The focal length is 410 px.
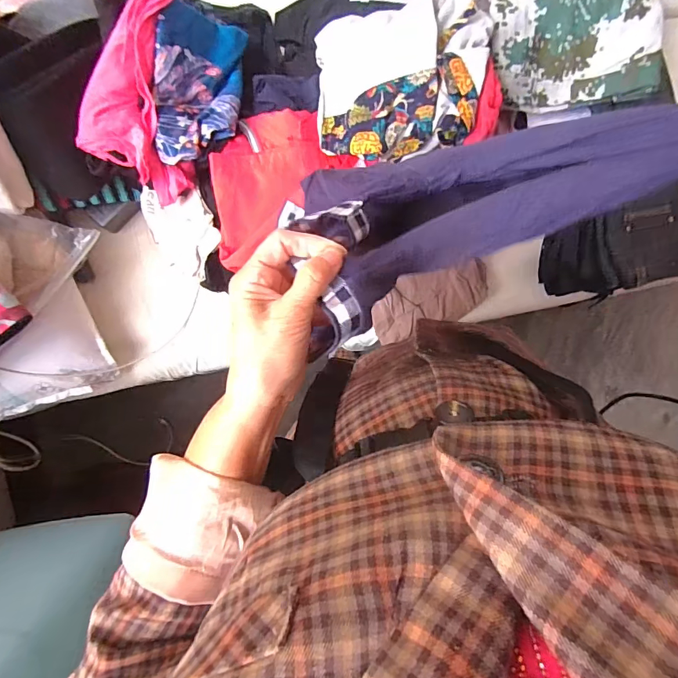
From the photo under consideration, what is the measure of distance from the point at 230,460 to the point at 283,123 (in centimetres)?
55.3

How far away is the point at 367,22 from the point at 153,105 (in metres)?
0.34

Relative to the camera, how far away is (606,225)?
75.0cm

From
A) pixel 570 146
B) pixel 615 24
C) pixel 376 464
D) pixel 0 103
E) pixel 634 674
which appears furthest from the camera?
pixel 615 24

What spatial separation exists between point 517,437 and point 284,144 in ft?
1.87

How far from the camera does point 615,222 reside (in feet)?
2.47

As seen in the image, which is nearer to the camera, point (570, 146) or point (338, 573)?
point (338, 573)

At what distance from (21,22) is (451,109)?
65.1 cm

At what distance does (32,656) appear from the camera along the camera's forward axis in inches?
18.87

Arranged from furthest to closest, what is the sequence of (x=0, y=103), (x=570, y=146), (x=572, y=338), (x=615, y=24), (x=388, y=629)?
1. (x=572, y=338)
2. (x=615, y=24)
3. (x=0, y=103)
4. (x=570, y=146)
5. (x=388, y=629)

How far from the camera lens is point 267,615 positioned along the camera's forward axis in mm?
164

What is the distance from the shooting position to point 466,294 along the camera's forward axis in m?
0.80

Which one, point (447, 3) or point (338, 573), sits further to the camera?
point (447, 3)

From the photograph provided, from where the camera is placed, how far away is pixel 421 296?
789 millimetres

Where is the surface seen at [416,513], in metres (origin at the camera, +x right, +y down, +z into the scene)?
(0.035, 0.078, 0.186)

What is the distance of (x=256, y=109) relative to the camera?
67.9 cm

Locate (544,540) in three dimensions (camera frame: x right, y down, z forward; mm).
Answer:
(77, 75, 156)

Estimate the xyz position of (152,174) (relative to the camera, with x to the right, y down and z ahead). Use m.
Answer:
(-0.285, -0.252, 0.631)

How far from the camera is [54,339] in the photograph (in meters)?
0.70

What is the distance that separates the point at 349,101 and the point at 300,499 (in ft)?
1.94

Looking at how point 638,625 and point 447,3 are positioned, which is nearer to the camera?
point 638,625

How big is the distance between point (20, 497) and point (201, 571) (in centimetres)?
107.9

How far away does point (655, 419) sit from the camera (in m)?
1.36
